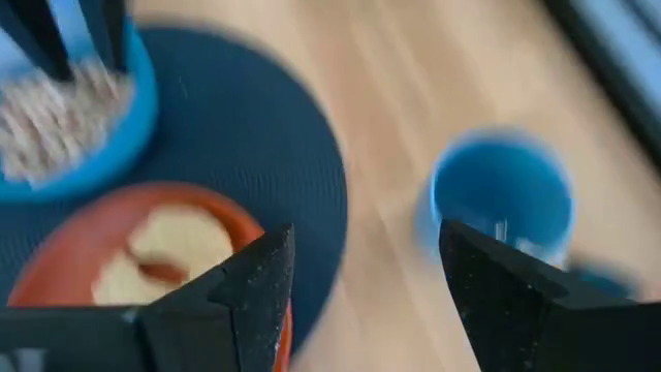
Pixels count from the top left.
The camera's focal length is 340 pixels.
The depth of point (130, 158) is 27cm.
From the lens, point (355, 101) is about 31cm away.
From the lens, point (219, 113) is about 31cm away.
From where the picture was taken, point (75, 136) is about 28cm away.
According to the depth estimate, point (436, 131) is 30cm from the camera.
